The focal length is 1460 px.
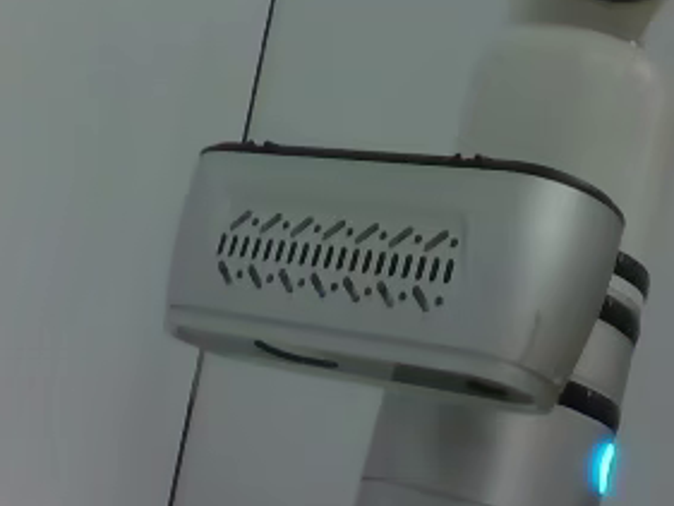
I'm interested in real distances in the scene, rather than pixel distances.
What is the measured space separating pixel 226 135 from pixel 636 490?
34.3cm

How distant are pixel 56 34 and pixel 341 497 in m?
0.388

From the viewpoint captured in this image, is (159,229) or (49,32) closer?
(49,32)

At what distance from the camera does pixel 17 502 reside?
2.665 ft

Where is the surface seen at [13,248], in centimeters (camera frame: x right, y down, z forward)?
(-16.6, -0.2, 74.6)

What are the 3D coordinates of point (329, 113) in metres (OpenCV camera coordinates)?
(-0.005, -0.093, 0.972)

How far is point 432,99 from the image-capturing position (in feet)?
3.136

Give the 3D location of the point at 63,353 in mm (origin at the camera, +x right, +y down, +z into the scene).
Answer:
(-153, 56, 821)

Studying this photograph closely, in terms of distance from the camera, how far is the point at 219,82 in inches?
36.51

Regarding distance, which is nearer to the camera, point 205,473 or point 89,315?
point 89,315

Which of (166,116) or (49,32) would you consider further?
(166,116)

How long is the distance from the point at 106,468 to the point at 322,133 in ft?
0.850

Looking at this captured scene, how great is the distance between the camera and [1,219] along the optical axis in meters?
0.728

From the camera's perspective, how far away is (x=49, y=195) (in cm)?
76.7

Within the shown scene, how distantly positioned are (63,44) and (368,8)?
27.8 cm

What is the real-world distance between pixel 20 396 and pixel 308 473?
0.827 feet

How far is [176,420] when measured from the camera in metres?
0.986

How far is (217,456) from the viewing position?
3.265ft

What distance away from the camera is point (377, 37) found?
963 mm

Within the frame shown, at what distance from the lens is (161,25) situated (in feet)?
2.749

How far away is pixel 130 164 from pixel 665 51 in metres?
0.345
